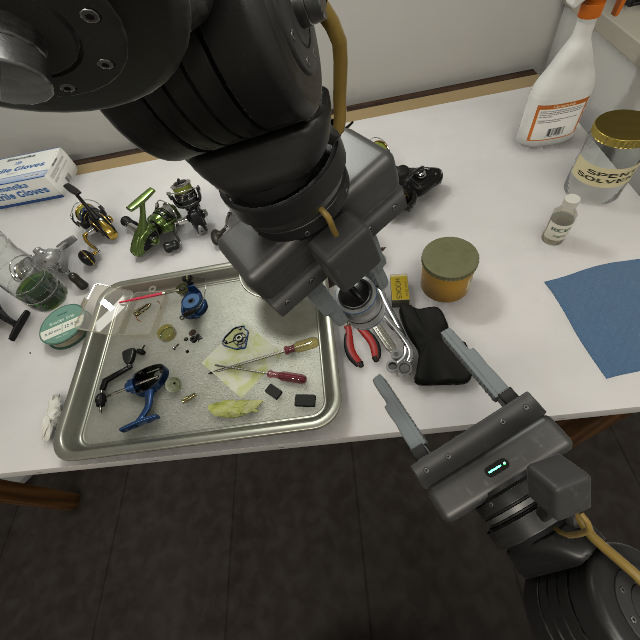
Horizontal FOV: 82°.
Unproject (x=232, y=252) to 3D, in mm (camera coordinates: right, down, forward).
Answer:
(-52, -40, 215)

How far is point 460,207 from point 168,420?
0.628 m

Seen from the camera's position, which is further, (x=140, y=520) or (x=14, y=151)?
(x=140, y=520)

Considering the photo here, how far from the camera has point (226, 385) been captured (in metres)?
0.562

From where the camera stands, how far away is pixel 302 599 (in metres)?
1.015

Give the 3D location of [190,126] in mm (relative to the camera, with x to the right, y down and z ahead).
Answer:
(-48, -71, 134)

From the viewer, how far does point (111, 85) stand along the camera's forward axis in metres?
0.093

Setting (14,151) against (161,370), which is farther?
(14,151)

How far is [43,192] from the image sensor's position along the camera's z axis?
0.911 metres

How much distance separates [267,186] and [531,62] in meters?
1.075

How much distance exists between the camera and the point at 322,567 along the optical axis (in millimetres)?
1047

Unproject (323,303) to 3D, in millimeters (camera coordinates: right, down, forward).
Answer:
(3, -13, 280)

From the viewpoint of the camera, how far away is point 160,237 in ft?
2.564

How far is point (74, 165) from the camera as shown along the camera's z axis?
3.202 ft

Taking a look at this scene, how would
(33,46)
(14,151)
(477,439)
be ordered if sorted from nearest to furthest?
(33,46), (477,439), (14,151)

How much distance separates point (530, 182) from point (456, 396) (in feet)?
1.525

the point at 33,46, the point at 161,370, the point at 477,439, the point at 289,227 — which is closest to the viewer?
the point at 33,46

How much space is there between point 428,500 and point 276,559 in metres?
0.485

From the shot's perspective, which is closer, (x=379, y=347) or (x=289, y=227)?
(x=289, y=227)

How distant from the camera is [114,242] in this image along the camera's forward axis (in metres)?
0.798

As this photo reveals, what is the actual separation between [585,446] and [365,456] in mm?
665

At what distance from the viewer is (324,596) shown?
1011 millimetres

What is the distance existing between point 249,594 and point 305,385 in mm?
871
